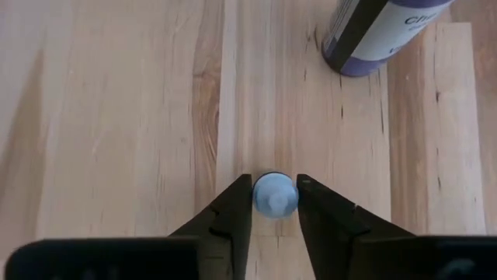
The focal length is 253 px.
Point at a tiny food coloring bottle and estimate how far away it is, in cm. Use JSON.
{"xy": [275, 193], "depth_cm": 9.1}
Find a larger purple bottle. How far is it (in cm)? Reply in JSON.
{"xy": [381, 35], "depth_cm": 9.1}
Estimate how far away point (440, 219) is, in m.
0.121
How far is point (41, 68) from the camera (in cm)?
14.0
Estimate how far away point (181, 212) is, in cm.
12.7
